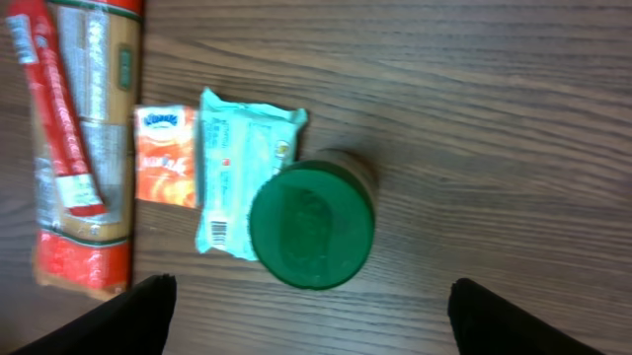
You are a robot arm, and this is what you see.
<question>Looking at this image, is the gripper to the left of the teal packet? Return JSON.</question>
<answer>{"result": false}</answer>
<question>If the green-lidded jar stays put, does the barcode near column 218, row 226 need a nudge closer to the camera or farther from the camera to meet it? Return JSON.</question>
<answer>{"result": "closer"}</answer>
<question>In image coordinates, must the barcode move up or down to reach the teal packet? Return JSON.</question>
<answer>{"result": "up"}</answer>
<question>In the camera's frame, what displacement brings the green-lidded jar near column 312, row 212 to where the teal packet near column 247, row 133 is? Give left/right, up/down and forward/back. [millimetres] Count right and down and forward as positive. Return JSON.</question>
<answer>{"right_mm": -44, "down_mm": -47, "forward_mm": 57}</answer>
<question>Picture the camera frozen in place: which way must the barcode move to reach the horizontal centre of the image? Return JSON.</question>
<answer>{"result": "right"}</answer>
